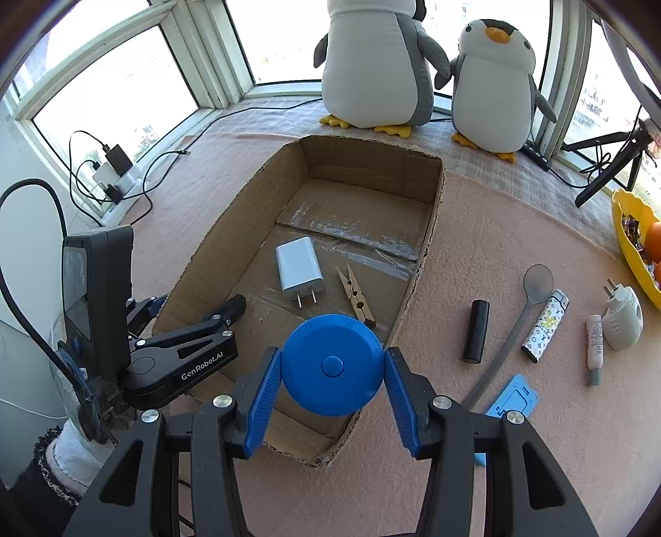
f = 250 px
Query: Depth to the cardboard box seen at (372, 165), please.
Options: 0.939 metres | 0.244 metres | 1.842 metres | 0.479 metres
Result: 0.244 metres
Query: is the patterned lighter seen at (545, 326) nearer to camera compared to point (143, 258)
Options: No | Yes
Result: Yes
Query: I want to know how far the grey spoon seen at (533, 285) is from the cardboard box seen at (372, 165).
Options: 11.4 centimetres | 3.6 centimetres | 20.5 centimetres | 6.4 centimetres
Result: 20.5 centimetres
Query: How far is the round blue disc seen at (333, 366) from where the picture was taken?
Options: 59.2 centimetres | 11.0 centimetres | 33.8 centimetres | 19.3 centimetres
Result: 11.0 centimetres
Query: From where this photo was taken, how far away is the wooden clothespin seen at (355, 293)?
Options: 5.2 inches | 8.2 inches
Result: 8.2 inches
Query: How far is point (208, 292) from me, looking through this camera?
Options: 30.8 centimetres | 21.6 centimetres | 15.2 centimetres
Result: 21.6 centimetres
